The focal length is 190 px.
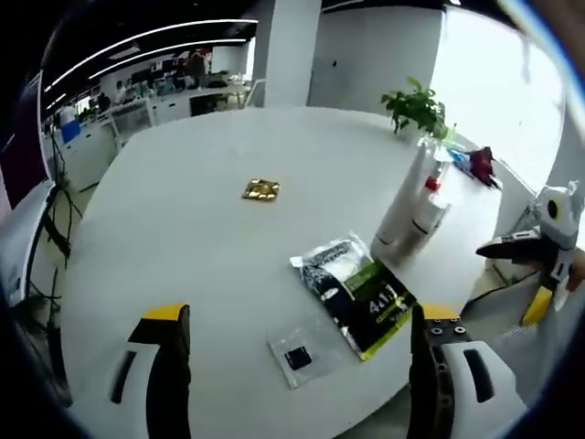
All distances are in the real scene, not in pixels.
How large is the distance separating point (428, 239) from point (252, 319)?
259mm

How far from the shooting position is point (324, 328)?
192mm

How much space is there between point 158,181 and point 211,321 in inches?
14.10

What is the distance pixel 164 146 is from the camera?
1.690 ft

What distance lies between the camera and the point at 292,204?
34.7 cm

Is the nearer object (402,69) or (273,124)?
(273,124)

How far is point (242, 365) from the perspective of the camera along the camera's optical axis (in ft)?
0.500

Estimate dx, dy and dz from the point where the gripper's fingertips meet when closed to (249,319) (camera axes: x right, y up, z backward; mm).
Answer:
(-50, -62, -69)

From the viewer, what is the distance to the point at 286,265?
251mm

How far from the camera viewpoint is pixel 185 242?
0.844 ft

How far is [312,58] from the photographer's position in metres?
2.167

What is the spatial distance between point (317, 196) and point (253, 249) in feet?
0.559

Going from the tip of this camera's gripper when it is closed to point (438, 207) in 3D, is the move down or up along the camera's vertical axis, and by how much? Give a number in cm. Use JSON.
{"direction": "up", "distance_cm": 6.5}

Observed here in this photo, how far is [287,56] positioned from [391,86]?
1507 mm

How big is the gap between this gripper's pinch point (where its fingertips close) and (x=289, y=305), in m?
0.100

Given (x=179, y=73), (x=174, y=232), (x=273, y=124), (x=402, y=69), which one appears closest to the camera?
(x=174, y=232)

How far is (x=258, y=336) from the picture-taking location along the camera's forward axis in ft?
0.590

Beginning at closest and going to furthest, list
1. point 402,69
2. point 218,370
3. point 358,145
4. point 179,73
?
point 218,370, point 358,145, point 402,69, point 179,73

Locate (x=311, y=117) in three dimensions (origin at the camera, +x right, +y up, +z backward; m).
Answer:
(0.070, 0.500, -0.859)

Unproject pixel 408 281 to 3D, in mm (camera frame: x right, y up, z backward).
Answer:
(166, -92, -245)

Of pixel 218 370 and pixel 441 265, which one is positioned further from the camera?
pixel 441 265

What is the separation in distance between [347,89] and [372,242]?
3169 mm

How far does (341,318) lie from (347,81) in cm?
332.0

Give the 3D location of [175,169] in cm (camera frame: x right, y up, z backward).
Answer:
(-30.2, 12.4, -40.6)

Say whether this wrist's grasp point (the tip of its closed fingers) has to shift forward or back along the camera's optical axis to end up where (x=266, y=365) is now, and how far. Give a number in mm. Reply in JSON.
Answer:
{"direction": "forward", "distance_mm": 32}

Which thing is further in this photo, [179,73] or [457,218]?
[179,73]

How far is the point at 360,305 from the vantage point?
0.701ft
